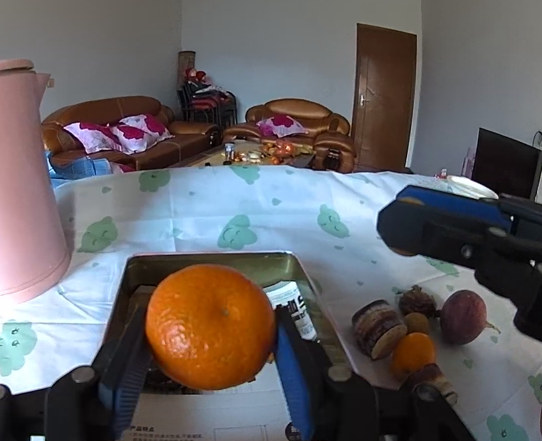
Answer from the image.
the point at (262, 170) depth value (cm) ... 46.0
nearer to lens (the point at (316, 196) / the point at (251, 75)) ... point at (316, 196)
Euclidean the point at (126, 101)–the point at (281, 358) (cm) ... 347.6
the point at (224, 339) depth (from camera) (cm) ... 9.0
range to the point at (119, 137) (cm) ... 233.7
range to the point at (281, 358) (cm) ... 10.0
